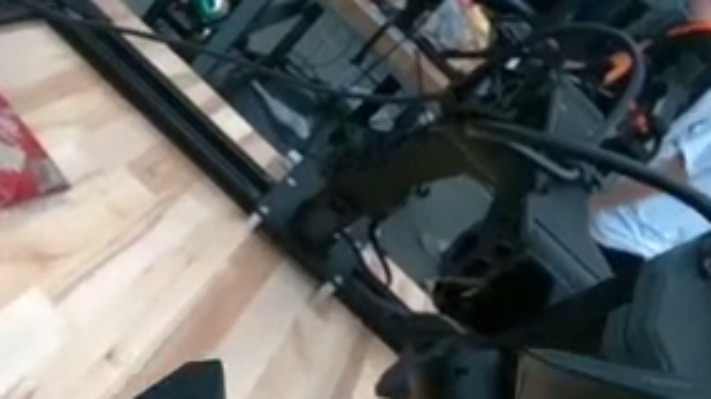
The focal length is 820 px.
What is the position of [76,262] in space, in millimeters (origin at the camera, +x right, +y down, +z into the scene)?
(-218, 49, 618)

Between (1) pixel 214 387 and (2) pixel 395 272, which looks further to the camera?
(2) pixel 395 272

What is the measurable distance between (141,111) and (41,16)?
0.141 metres

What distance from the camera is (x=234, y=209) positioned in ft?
2.852

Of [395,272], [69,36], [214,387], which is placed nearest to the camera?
[214,387]

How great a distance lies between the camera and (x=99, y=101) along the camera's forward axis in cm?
81.9

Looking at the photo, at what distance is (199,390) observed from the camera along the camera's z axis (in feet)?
0.295

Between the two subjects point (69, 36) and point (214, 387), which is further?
point (69, 36)

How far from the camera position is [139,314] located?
24.85 inches

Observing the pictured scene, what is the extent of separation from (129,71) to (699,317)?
0.717 m

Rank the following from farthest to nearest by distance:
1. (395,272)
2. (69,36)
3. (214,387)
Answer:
(395,272)
(69,36)
(214,387)

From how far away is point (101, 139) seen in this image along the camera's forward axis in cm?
77.3

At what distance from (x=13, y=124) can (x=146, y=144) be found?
189 millimetres

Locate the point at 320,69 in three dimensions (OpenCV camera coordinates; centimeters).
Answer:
(-15.6, -54.1, 344.0)

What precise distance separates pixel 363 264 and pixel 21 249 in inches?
16.98

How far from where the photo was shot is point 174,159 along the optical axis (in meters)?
0.851

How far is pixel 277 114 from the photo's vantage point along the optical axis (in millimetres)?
3065

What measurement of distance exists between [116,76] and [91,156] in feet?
0.522

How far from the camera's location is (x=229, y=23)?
8.595 feet

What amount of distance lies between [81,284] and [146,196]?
0.552ft

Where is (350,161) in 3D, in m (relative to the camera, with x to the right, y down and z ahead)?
(-0.007, -0.036, 0.810)

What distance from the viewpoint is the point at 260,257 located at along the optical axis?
835 mm
